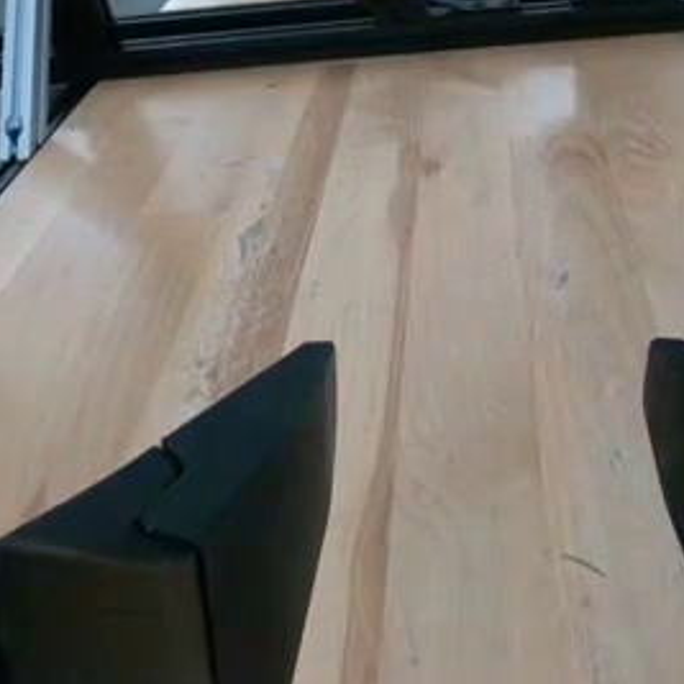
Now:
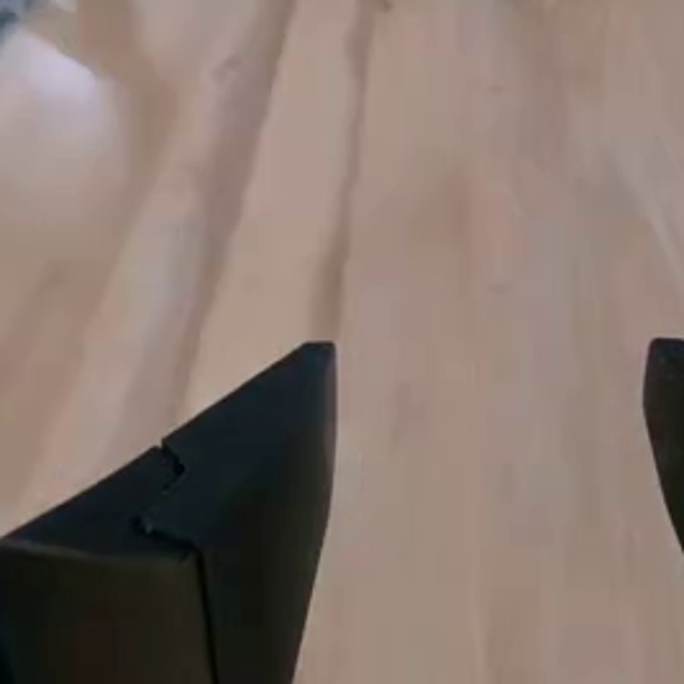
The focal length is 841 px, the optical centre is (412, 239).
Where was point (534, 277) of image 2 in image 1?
[628, 543]
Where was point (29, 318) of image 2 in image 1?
out of view
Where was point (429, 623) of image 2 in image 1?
out of view
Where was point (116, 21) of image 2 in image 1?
[132, 172]
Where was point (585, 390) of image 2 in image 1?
out of view
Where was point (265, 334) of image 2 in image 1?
hidden
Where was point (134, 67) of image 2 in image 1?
[148, 229]
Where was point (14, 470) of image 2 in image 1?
out of view
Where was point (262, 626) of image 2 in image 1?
on the gripper
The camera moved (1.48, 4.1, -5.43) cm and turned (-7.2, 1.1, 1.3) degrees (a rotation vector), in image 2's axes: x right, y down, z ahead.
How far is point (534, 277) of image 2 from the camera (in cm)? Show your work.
In image 1: (628, 543)
Lens distortion: small
Corrected for the turn = (628, 543) rotated by (7.2, -1.1, -1.3) degrees = (609, 422)
Parallax in y = 422 - 277 = 145 px
Pixels from centre = 422 - 239 = 183 px
Depth = (focal length * move down - pixels from centre * move ahead) / parallax = (841 * 4.1 - 183 * (-5.43)) / 145 = (3448.1 - (-993.69)) / 145 = 4441.79 / 145 = 30.6 cm
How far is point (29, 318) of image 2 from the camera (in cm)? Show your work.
In image 1: out of view, so can't triangulate
Depth ~ 31.6 cm
